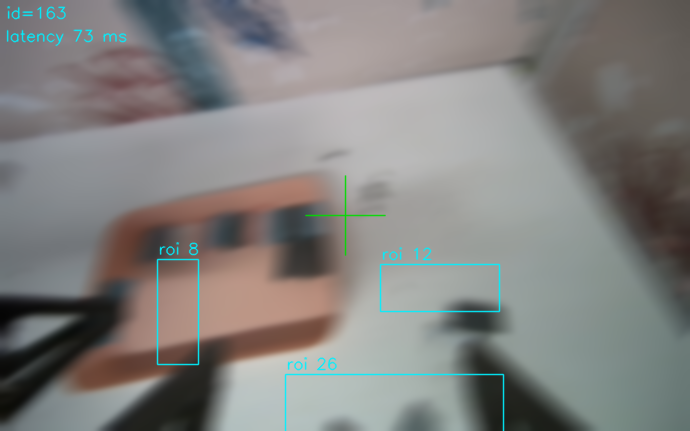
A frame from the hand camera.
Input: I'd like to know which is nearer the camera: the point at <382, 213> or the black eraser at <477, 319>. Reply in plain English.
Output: The black eraser at <477, 319>, I think.
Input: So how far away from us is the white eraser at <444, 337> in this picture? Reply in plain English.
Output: It's about 0.248 meters away.
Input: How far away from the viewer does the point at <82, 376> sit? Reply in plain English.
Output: I'd say 0.239 meters.
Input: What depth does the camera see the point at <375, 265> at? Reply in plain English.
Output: 0.296 meters or so.
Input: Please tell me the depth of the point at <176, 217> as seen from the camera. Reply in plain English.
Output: Roughly 0.332 meters from the viewpoint.
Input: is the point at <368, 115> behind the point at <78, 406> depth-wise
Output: Yes
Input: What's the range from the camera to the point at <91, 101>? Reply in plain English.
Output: It's 0.445 meters away.
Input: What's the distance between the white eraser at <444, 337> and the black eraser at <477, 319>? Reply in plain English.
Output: I'd say 0.041 meters.
